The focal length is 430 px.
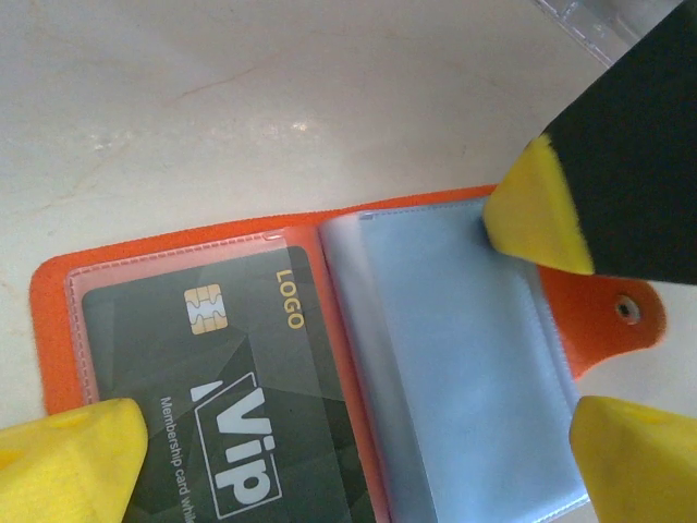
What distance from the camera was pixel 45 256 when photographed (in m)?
0.10

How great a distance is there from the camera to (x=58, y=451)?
2.75 inches

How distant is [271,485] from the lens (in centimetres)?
10.3

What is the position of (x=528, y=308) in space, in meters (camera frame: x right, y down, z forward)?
(0.056, 0.015, 0.133)

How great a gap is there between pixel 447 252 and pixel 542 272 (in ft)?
0.13

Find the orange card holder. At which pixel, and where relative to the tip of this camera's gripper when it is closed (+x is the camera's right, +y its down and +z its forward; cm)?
(610, 316), offset (8.5, -1.6, 4.7)

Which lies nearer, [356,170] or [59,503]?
[59,503]

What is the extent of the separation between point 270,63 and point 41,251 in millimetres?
83

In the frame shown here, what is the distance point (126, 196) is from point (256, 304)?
0.144ft

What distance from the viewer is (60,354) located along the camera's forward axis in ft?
0.32

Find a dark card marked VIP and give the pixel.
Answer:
(219,392)

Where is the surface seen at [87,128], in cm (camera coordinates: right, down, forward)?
(-6.9, -3.5, 11.1)

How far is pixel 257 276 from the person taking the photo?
114 millimetres

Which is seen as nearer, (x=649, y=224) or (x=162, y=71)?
(x=649, y=224)

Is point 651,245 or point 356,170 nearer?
point 651,245

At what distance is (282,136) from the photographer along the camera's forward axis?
0.13 m

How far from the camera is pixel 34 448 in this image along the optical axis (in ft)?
0.23

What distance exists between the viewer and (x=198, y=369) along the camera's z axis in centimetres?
10.4

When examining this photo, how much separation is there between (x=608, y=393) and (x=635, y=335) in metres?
0.03
